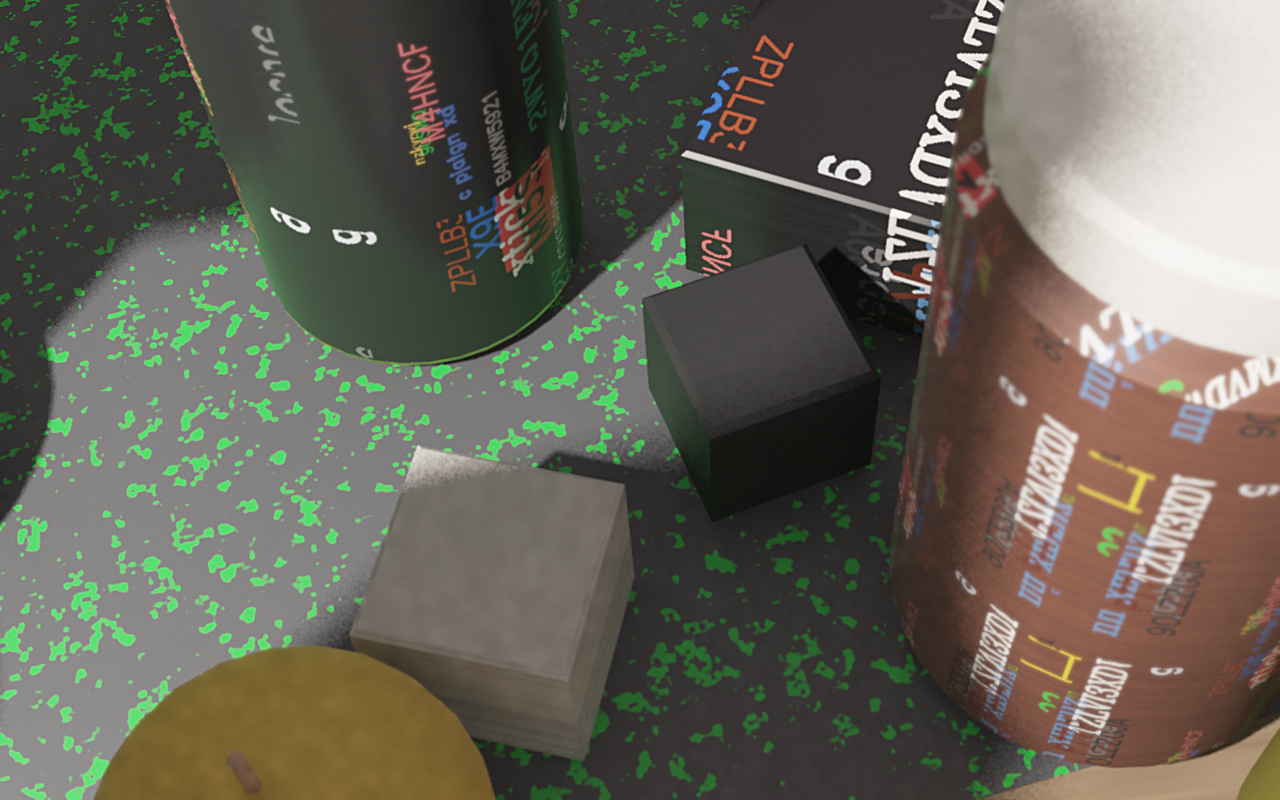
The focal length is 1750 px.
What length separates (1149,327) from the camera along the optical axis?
20.1cm

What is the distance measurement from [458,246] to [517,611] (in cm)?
7.4

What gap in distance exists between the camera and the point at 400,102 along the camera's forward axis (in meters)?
0.28

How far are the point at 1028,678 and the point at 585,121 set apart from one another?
0.549ft

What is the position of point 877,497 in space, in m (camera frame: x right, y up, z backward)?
(0.045, -0.018, -0.329)

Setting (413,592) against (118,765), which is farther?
(413,592)

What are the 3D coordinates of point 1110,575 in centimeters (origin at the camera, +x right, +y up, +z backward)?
(6.4, -2.4, -23.9)

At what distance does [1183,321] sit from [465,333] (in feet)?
0.57

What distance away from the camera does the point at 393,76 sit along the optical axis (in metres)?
0.28

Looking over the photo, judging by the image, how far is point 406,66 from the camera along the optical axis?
277 millimetres

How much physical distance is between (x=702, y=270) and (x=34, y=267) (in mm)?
141

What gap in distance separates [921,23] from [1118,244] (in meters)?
0.16

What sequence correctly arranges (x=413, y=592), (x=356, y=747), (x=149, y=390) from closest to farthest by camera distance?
(x=356, y=747) < (x=413, y=592) < (x=149, y=390)

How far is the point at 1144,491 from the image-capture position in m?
0.22

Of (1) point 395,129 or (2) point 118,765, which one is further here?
(1) point 395,129

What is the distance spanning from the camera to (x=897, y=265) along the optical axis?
33.1 cm

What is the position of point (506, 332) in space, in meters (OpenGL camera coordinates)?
(-0.026, 0.013, -0.346)

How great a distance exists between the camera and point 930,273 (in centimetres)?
32.9

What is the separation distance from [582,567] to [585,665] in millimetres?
17

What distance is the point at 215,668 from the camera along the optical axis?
26.4 centimetres

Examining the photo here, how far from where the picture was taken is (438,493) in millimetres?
292

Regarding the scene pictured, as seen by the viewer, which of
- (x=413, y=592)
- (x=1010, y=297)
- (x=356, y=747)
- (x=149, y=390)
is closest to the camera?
(x=1010, y=297)

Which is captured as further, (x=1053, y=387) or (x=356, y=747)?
(x=356, y=747)
